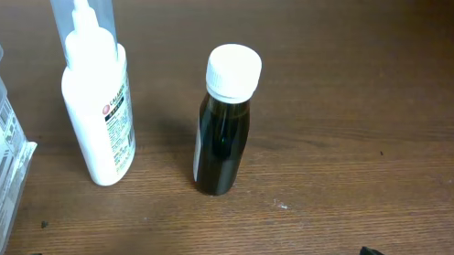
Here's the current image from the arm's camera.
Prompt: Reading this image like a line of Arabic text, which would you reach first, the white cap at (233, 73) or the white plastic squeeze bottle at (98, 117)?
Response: the white cap

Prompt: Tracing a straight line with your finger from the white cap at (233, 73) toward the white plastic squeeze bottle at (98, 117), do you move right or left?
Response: left

